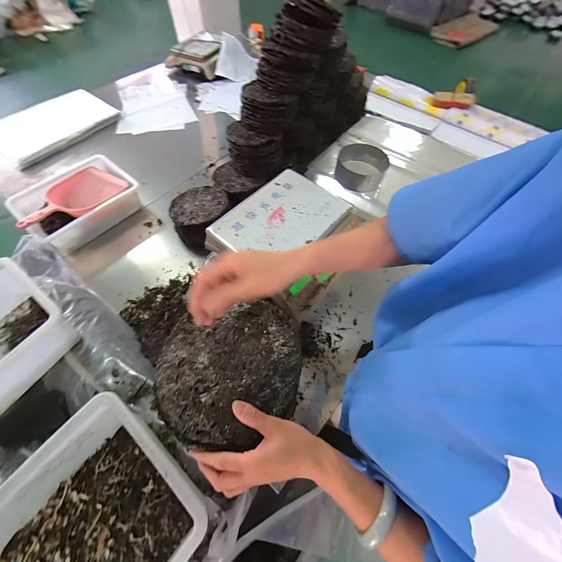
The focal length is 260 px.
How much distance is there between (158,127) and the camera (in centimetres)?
110.2

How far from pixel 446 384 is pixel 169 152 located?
129.9cm

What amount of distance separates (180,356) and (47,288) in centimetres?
53.4

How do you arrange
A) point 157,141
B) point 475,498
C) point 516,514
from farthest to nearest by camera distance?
point 157,141, point 475,498, point 516,514

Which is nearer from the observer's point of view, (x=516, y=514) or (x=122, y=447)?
(x=516, y=514)

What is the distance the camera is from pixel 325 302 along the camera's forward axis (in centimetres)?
78.4

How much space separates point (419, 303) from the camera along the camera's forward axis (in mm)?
319

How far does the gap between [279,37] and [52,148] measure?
0.925 meters

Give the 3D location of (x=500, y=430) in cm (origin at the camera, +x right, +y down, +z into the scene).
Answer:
(14.7, 10.0, 17.6)

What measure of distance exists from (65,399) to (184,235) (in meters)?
0.496

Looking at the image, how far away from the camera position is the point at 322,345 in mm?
724

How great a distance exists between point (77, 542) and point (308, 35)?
48.77 inches

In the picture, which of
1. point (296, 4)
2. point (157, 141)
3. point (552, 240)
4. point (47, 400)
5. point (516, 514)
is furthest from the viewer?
point (157, 141)

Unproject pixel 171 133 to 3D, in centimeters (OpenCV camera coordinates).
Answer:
(-46.1, -61.9, 110.8)

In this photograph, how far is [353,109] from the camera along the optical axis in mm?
1083

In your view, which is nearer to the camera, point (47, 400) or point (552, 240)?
point (552, 240)

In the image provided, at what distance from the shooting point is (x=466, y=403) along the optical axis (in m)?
0.194

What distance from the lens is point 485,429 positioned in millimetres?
182

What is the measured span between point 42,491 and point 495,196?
2.369 ft

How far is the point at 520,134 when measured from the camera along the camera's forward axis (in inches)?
48.41

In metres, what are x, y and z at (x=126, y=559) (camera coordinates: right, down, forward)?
(-0.231, 0.415, 0.393)

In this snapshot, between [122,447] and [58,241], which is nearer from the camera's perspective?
[122,447]

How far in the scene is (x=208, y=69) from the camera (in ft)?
3.989
